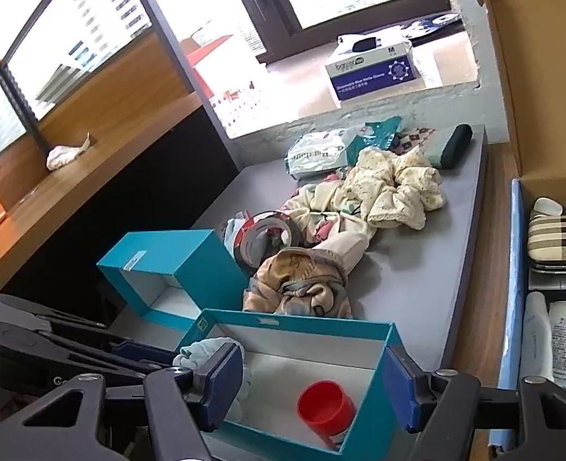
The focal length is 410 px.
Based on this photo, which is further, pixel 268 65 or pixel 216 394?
pixel 268 65

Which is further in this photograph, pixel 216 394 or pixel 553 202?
pixel 553 202

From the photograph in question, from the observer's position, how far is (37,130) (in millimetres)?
923

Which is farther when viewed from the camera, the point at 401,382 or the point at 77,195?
the point at 77,195

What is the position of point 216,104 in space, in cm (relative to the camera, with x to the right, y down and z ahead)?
(-11.7, -21.8, 67.7)

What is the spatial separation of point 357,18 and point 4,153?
1.20m

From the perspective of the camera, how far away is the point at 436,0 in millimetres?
1109

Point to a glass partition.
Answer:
(67, 21)

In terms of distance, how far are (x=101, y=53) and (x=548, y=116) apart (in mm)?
727

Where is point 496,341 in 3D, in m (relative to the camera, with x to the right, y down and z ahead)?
(0.153, 0.078, 0.257)

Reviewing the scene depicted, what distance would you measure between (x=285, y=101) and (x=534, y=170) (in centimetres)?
55.0

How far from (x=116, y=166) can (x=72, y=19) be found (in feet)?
1.32

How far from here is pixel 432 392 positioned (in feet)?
0.31

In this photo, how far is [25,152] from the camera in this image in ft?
2.99

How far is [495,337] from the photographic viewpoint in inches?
10.20

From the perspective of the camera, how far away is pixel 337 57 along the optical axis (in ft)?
1.97

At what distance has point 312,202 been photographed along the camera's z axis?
421mm

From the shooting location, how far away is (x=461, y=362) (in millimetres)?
254
